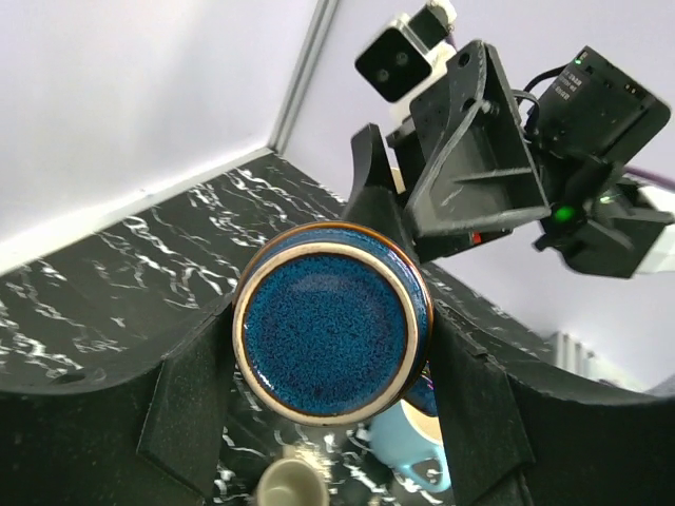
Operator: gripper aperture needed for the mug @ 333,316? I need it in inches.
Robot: 2.2 in.
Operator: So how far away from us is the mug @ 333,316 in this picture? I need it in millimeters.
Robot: 109 mm.
